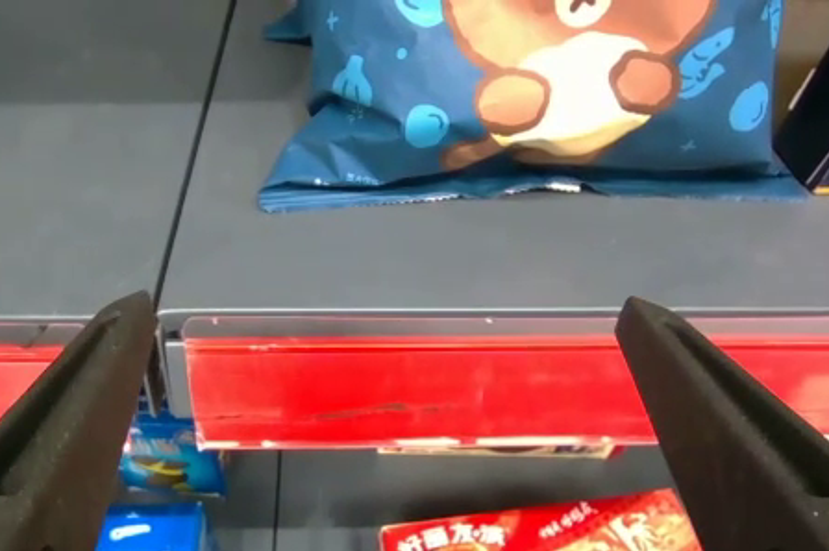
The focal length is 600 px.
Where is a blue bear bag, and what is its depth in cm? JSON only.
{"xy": [537, 93], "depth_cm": 19.4}
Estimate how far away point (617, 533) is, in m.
0.452
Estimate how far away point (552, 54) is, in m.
0.188
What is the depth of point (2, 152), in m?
0.258
